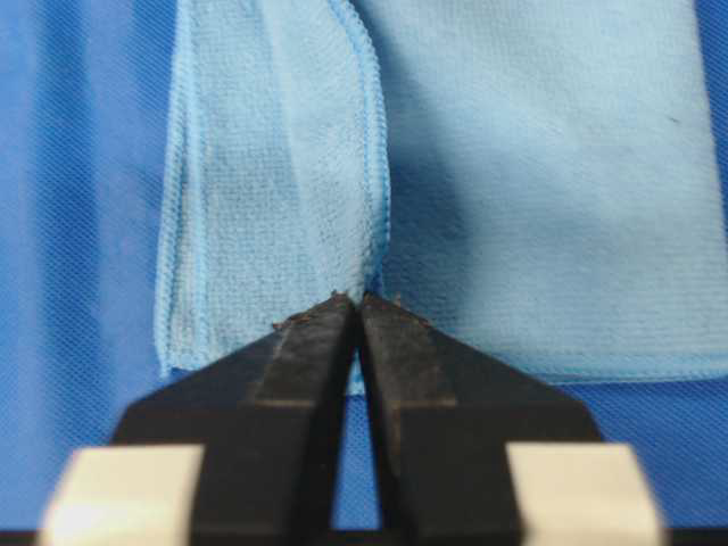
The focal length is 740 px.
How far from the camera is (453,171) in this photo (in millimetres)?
204

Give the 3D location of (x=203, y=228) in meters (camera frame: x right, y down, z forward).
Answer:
(-0.043, -0.015, 0.204)

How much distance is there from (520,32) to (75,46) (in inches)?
5.56

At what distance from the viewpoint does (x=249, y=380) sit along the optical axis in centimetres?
9.8

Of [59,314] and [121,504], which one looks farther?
[59,314]

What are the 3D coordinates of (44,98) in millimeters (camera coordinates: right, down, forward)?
(-102, -60, 240)

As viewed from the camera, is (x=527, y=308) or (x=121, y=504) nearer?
(x=121, y=504)

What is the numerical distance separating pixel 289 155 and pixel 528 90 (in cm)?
7.0

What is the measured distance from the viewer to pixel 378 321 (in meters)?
0.129

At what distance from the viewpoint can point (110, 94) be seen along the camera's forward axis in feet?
0.769

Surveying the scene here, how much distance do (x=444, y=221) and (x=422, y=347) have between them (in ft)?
0.309

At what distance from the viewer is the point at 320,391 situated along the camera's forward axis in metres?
0.099

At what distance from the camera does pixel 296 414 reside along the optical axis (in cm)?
8.7

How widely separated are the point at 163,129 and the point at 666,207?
0.148m

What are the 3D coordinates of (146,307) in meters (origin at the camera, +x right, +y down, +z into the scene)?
(-0.064, 0.007, 0.221)

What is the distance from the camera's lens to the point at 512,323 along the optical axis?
195mm

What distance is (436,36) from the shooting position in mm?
210

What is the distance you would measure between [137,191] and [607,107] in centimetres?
14.1

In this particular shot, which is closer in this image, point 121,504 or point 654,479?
point 121,504

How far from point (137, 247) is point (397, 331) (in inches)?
5.04

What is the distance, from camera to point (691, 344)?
19.5 cm
